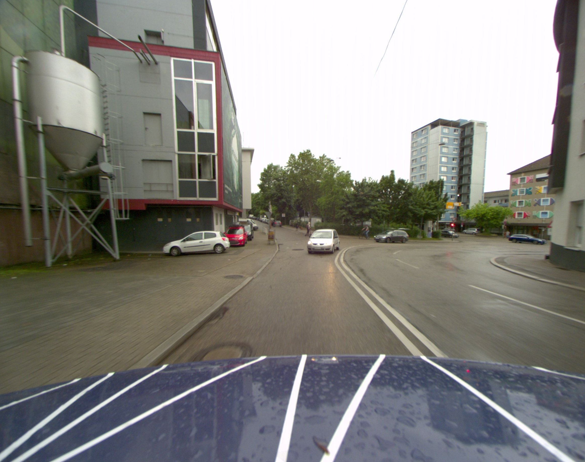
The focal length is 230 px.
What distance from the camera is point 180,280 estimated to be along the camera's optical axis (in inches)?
313

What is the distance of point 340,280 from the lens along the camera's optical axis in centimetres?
744

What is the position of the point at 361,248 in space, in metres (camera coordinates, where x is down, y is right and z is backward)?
(1.35, 5.48, -17.78)

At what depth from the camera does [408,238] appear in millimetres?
26720

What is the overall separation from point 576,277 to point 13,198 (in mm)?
23307

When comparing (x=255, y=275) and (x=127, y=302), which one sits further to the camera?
(x=255, y=275)

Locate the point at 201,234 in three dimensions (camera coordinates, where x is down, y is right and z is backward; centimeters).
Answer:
(24, -573, -1515)

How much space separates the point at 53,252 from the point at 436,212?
43514 mm

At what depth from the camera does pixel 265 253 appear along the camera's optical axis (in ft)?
52.3

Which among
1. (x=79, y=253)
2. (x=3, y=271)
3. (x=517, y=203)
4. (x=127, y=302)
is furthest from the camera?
(x=517, y=203)

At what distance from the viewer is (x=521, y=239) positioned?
1432 inches

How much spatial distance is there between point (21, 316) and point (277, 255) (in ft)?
37.8

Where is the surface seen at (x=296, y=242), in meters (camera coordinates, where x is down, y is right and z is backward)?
(1.23, 0.49, -24.41)

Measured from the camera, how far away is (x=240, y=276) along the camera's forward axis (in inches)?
347

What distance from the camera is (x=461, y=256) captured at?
47.1 ft

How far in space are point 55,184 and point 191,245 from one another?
305 inches

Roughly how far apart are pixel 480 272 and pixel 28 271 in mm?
18989

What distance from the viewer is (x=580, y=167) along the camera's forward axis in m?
8.90

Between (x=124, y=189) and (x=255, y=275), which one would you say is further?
(x=124, y=189)

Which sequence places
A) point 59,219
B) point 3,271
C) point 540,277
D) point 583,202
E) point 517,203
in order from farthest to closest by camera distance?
point 517,203, point 59,219, point 3,271, point 583,202, point 540,277

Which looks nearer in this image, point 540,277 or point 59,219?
point 540,277

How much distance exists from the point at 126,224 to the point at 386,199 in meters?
32.6

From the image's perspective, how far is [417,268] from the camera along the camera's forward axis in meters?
9.30
